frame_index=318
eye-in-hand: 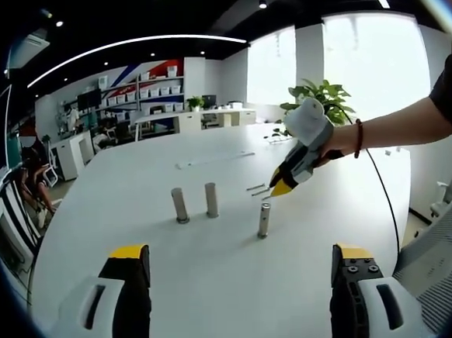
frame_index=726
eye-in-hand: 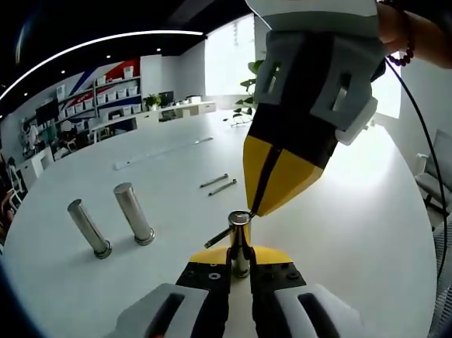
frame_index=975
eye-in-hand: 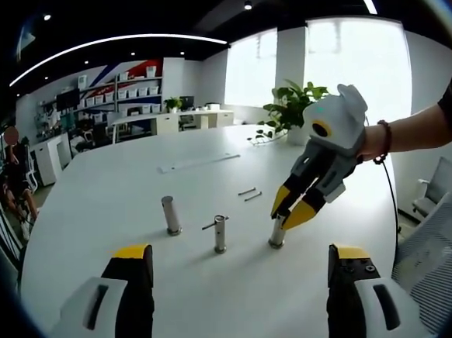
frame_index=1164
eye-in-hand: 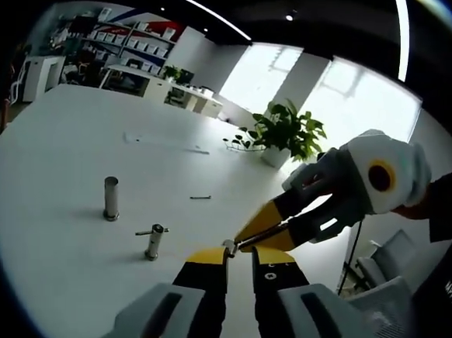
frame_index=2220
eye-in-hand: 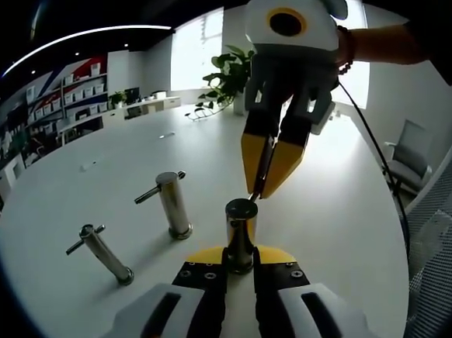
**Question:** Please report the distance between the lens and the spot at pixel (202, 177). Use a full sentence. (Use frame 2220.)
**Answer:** The spot at pixel (202, 177) appears at a camera distance of 253 mm.

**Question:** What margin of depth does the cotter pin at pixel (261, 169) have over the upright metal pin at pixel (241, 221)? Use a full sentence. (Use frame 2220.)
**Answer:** From the camera, the cotter pin at pixel (261, 169) is more distant than the upright metal pin at pixel (241, 221) by 33 mm.

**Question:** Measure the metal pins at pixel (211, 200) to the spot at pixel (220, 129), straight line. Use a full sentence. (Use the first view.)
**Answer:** As the crow flies, the metal pins at pixel (211, 200) to the spot at pixel (220, 129) is 883 mm.

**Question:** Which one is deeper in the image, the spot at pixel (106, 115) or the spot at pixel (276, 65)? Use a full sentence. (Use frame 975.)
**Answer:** In terms of distance to the camera, between the spot at pixel (276, 65) and the spot at pixel (106, 115) the larger belongs to the spot at pixel (106, 115).

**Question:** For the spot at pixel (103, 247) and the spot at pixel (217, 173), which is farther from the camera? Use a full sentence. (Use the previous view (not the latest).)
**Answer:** Ranking the spot at pixel (103, 247) and the spot at pixel (217, 173) by depth, the farther comes out as the spot at pixel (217, 173).

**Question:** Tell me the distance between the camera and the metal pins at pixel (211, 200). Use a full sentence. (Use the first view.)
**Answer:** From where the picture was taken, the metal pins at pixel (211, 200) are about 285 mm away.

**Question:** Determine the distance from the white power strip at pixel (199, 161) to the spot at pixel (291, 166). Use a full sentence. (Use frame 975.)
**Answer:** The segment joining the white power strip at pixel (199, 161) and the spot at pixel (291, 166) has a length of 314 mm.

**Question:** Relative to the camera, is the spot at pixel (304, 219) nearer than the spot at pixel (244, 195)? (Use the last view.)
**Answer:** yes

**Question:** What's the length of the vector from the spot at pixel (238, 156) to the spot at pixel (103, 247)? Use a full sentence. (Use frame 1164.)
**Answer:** In the real scene, the spot at pixel (238, 156) and the spot at pixel (103, 247) are separated by 628 mm, point to point.

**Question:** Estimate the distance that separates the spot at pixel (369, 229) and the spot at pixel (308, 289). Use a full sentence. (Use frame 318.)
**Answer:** The real-world distance between the spot at pixel (369, 229) and the spot at pixel (308, 289) is approximately 196 mm.

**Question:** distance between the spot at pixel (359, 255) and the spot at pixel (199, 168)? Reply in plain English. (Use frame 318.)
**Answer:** Straight-line distance, the spot at pixel (359, 255) to the spot at pixel (199, 168): 476 mm.

